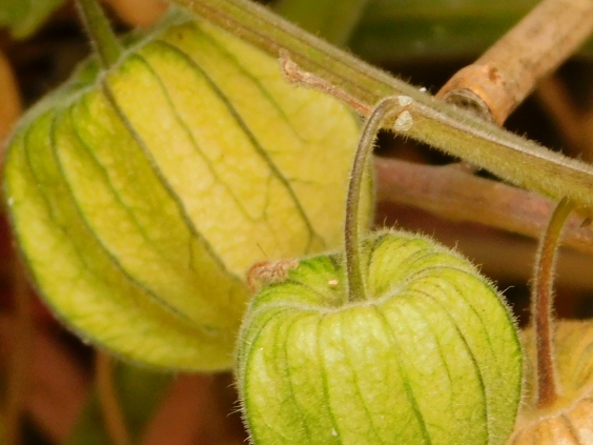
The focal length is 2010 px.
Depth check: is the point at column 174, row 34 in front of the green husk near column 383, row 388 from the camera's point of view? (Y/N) N.
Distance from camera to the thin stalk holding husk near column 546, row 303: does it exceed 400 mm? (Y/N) N.
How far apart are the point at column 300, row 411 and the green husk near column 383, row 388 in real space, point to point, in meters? Around 0.007 m.
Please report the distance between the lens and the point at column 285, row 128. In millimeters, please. Around 192 mm.
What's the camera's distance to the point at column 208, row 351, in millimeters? Around 199 mm.
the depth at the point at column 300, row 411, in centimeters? Around 16.1 cm.
